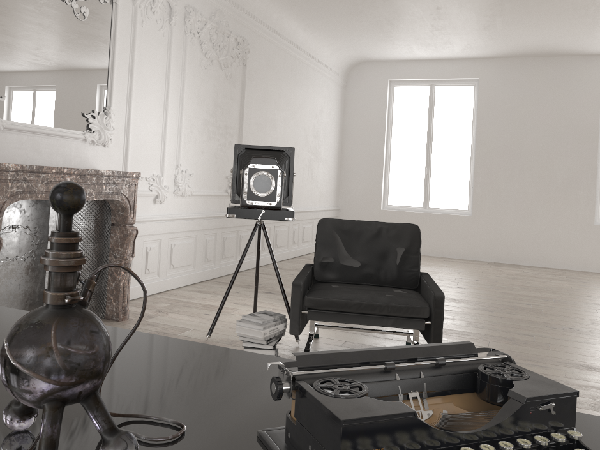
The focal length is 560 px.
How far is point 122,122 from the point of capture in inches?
204

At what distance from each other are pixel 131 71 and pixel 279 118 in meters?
3.55

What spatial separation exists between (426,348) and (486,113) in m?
10.5

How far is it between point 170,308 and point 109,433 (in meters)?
4.81

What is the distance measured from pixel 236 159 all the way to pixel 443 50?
681cm

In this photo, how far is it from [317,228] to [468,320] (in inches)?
80.8

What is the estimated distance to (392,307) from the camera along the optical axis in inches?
142

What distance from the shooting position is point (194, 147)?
6.36 meters

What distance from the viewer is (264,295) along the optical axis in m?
6.21

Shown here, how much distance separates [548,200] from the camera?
10248mm

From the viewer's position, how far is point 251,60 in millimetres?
7475

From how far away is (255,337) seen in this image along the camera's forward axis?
140 inches

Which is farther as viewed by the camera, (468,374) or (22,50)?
(22,50)

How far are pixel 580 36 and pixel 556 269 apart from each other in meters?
3.98

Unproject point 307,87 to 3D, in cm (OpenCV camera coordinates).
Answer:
(14, -235, 952)

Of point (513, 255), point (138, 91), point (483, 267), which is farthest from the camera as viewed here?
point (513, 255)

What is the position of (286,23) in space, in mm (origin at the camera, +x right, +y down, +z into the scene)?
(-196, -3026, 8249)

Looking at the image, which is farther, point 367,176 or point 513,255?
point 367,176

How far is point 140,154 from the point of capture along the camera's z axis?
5.46 metres

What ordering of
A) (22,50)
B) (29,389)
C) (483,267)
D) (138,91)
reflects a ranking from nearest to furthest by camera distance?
1. (29,389)
2. (22,50)
3. (138,91)
4. (483,267)

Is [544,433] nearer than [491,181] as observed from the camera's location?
Yes

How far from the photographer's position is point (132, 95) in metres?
5.22

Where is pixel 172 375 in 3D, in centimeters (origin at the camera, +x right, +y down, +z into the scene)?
(-21, 24, 94)
